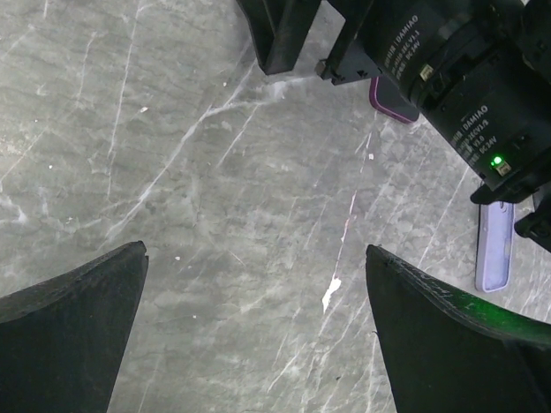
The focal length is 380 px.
Which is more close to camera, the spot at (x=376, y=158) or the lavender case near (x=495, y=244)? Answer in a sentence. -> The nearer one is the spot at (x=376, y=158).
From the camera, how far is the spot at (x=33, y=334)? Answer in a sentence. -> It's 7.9 centimeters away.
I need to know: is the spot at (x=191, y=79) nearer the camera than the spot at (x=515, y=147) is? -> no
